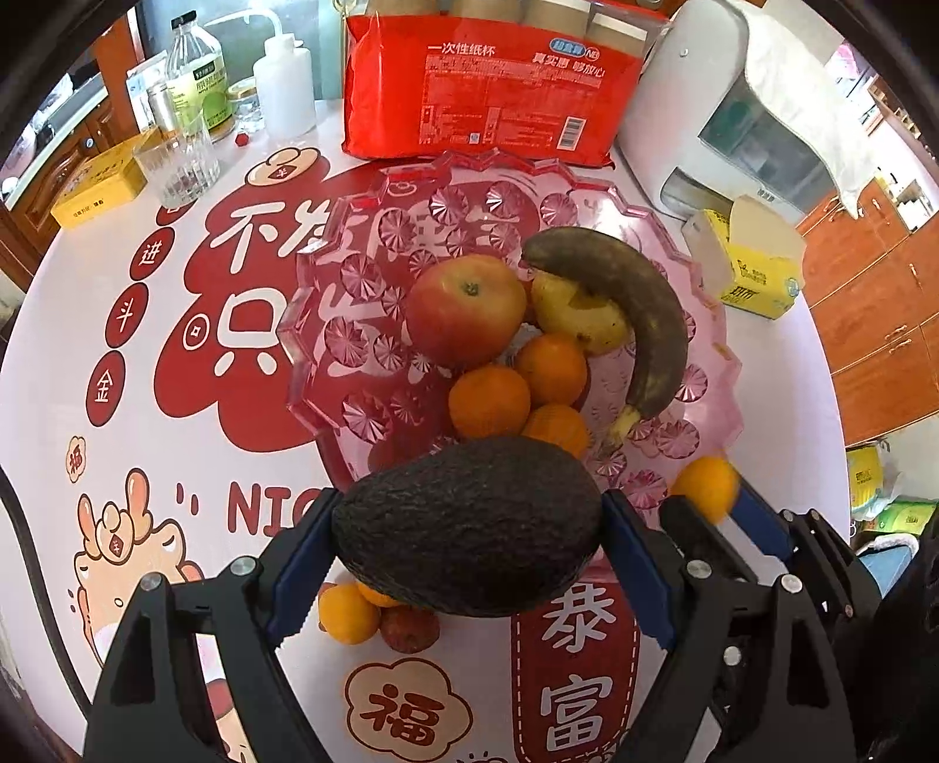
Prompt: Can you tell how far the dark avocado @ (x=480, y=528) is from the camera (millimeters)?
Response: It's 83mm away.

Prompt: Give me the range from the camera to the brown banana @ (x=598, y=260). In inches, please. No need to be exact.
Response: 7in, roughly.

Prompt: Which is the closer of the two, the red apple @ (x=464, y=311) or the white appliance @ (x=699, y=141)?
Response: The red apple is closer to the camera.

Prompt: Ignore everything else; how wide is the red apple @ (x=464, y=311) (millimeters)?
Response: I'd estimate 61mm.

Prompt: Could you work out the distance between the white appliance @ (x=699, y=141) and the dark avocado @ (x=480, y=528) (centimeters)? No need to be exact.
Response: Looks like 37cm.

